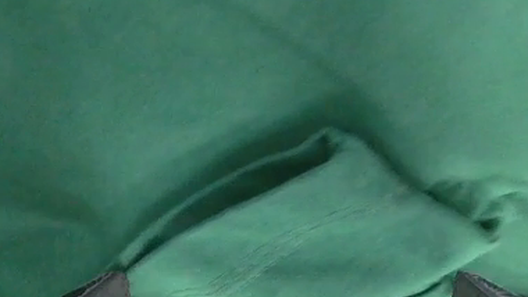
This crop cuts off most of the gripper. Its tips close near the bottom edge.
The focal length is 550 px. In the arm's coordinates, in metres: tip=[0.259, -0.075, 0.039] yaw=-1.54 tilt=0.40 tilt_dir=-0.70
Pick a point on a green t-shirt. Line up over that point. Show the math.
Green t-shirt: pixel (299, 100)
Going straight down, the gripper lands at: (266, 239)
Gap right in the picture ≈ 0.011 m
Gap up in the picture ≈ 0.041 m
Picture right, in the arm's axes = (cos(yaw), sin(yaw)) = (cos(-1.54), sin(-1.54)) = (0.031, -1.000)
Picture up, in the arm's axes = (-sin(yaw), cos(yaw)) = (1.000, 0.031)
Move = gap right · picture right + gap up · picture up = 0.011 · (0.031, -1.000) + 0.041 · (1.000, 0.031) = (0.041, -0.010) m
Target = tip + move = (0.259, -0.075) + (0.041, -0.010) = (0.300, -0.085) m
Length of the move = √(0.041² + (-0.010)²) = 0.042 m
Lined up already (within 0.02 m)? 0.042 ≥ 0.02, so no
